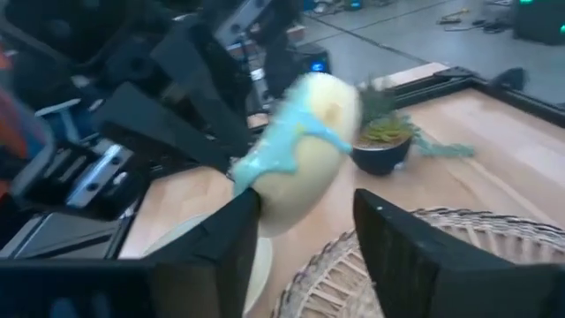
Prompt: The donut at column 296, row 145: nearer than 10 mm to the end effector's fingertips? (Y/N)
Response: N.

